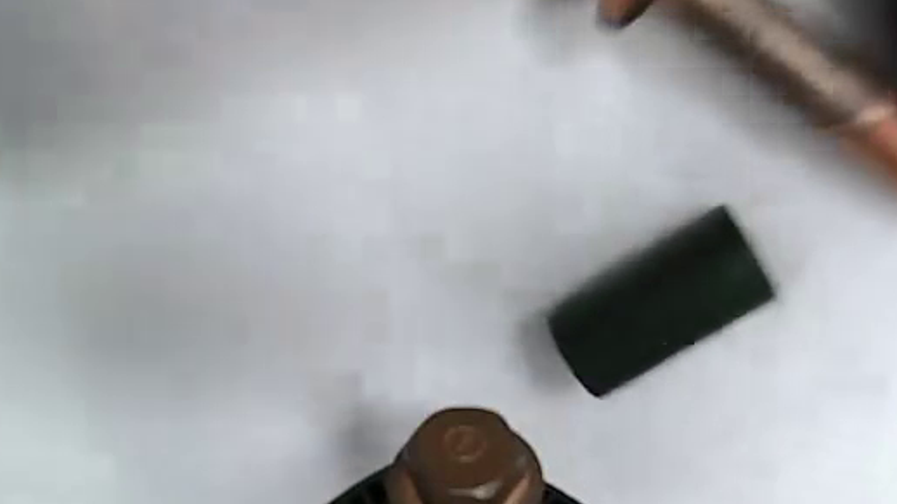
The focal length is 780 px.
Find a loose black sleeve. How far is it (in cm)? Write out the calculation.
Location: (660, 300)
Endpoints: (561, 357), (752, 248)
Size in pixels = sqrt((752 - 561)^2 + (357 - 248)^2) = 220 px
True size: about 3.5 cm
Depth = focal length * true size / size in pixels = 780 * 3.5 / 220 = 12.4 cm
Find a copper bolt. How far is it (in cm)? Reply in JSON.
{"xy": [468, 492], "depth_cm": 10.0}
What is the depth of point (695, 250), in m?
0.12
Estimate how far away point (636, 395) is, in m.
0.14
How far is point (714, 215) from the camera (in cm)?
12.0
